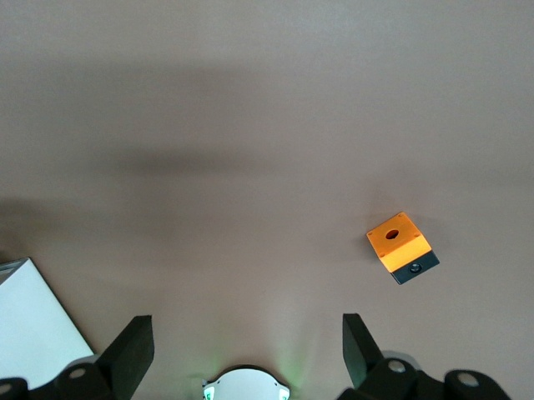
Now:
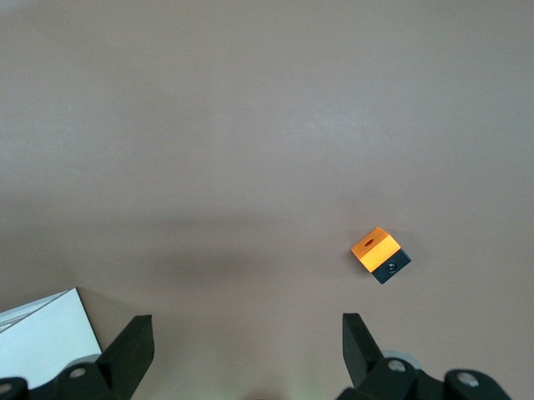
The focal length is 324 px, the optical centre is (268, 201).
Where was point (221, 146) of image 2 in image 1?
[214, 96]
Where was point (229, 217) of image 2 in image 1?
[222, 190]
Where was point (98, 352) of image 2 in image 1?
[70, 322]
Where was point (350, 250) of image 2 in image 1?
[365, 235]
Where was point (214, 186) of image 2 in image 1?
[202, 150]
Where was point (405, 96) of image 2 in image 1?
[483, 45]
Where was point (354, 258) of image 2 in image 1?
[368, 245]
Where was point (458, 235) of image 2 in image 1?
[492, 226]
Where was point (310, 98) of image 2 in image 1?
[348, 36]
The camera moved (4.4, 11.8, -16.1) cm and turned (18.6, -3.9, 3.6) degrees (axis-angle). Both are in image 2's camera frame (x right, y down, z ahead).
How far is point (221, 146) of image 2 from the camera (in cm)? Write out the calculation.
Match in image 1: (214, 96)
Lens distortion: small
With the camera's turn undone = (214, 96) rotated by (-18.6, 3.9, -3.6) degrees = (236, 208)
Shift in y = 208 − 146 = 62 px
Pixels from centre = 208 − 201 = 7 px
Depth = (focal length × move down − pixels from centre × move ahead) ÷ shift = (324 × 11.8 − 7 × (-16.1)) ÷ 62 = (3823.2 − (-112.7)) ÷ 62 = 3935.9 ÷ 62 = 63.5 cm
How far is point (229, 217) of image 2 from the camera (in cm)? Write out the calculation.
Match in image 1: (222, 190)
Lens distortion: small
With the camera's turn undone = (222, 190) rotated by (-18.6, 3.9, -3.6) degrees = (246, 300)
Shift in y = 300 − 217 = 83 px
Pixels from centre = 300 − 201 = 99 px
Depth = (focal length × move down − pixels from centre × move ahead) ÷ shift = (324 × 11.8 − 99 × (-16.1)) ÷ 83 = (3823.2 − (-1593.9)) ÷ 83 = 5417.1 ÷ 83 = 65.3 cm
